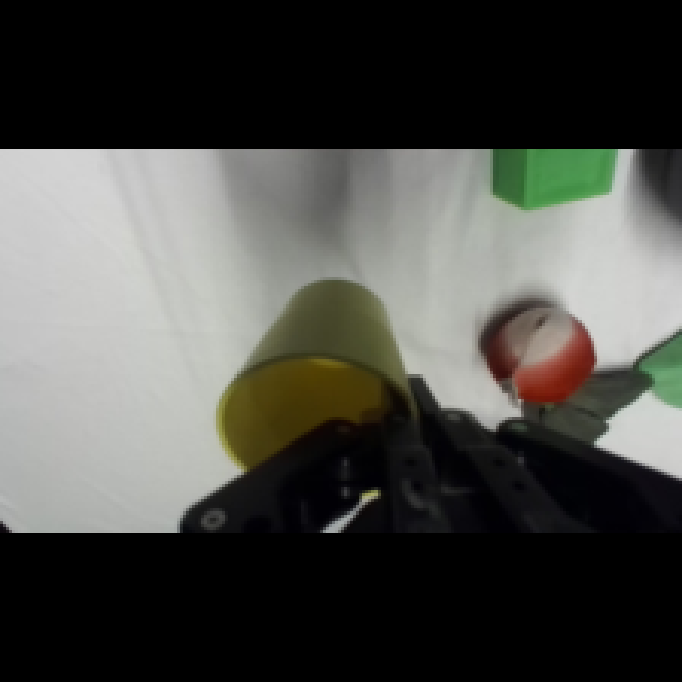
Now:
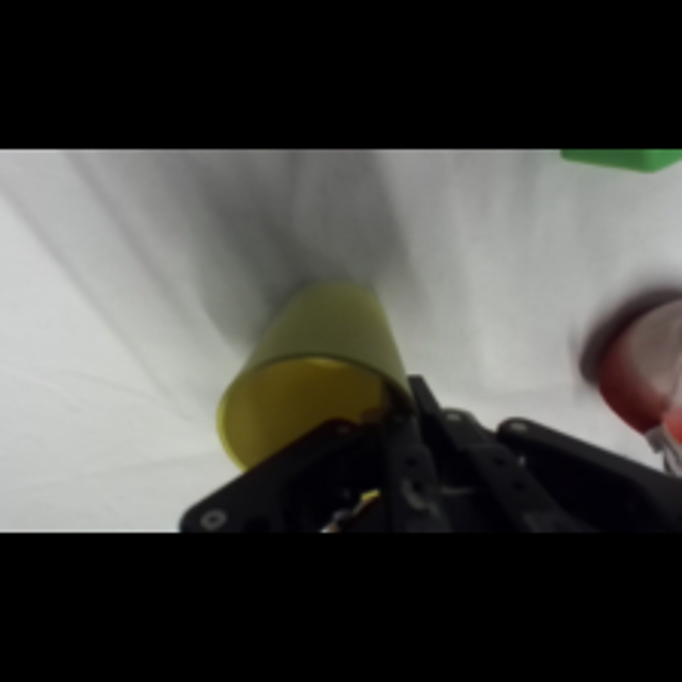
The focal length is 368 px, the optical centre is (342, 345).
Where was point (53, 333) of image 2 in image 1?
[133, 210]
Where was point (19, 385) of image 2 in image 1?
[92, 241]
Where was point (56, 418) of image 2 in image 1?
[108, 274]
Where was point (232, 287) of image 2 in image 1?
[267, 214]
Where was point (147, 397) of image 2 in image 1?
[181, 277]
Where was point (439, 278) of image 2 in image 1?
[403, 249]
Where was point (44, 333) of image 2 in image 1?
[126, 208]
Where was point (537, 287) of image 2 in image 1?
[462, 273]
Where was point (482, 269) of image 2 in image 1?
[431, 250]
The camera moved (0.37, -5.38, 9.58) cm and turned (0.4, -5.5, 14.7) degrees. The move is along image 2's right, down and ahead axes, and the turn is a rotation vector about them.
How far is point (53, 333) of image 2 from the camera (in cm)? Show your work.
In image 1: (133, 210)
Lens distortion: small
Without the rotation = (133, 210) rotated by (-0.4, 5.5, -14.7) degrees = (152, 270)
Parallax in x = 152 - 53 = 99 px
Pixels from centre = 152 - 342 = -190 px
Depth = (focal length * move right - pixels from centre * move ahead) / parallax = (368 * 0.37 - (-190) * 9.58) / 99 = (136.16 - (-1820.2)) / 99 = 1956.36 / 99 = 19.8 cm
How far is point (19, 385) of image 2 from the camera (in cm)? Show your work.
In image 1: (92, 241)
Lens distortion: small
Without the rotation = (92, 241) rotated by (-0.4, 5.5, -14.7) degrees = (124, 308)
Parallax in x = 124 - 19 = 105 px
Pixels from centre = 124 - 342 = -218 px
Depth = (focal length * move right - pixels from centre * move ahead) / parallax = (368 * 0.37 - (-218) * 9.58) / 105 = (136.16 - (-2088.44)) / 105 = 2224.6 / 105 = 21.2 cm
